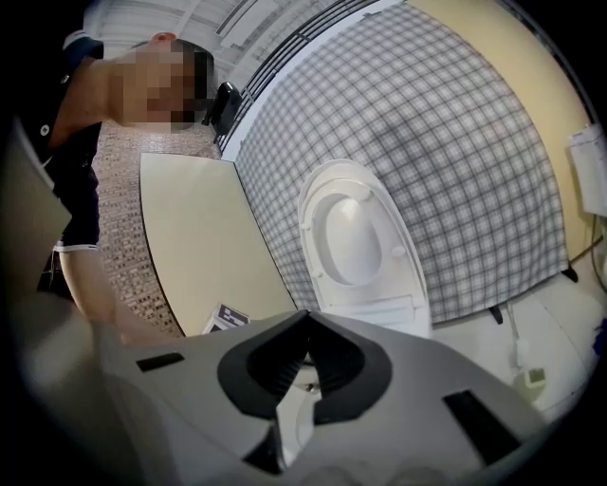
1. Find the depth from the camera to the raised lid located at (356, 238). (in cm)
about 48.3 cm
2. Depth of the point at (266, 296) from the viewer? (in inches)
about 43.2 in
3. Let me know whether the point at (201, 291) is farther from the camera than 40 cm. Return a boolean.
true
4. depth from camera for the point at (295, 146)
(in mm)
about 753 mm
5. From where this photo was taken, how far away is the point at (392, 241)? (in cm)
about 36.4 cm
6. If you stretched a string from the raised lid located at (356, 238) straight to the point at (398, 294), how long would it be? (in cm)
about 22.8 cm
